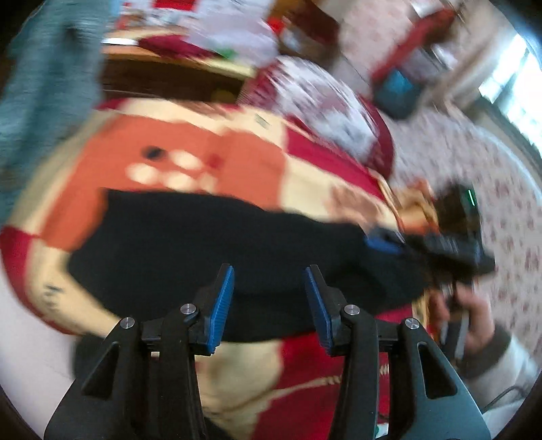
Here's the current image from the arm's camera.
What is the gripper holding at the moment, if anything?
Nothing
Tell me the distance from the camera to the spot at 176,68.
The distance between the lens and the spot at 176,68 is 51.8 centimeters.
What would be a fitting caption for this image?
A gripper with blue fingertips reaches toward dark fabric on a colorful patterned cloth.
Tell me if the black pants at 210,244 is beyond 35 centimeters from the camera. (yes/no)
no
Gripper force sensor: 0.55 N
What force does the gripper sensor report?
0.55 N
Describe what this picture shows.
A black gripper with two blue fingertips is open above a dark piece of fabric lying on a colorful patterned cloth, with a hand holding a dark device on the right.
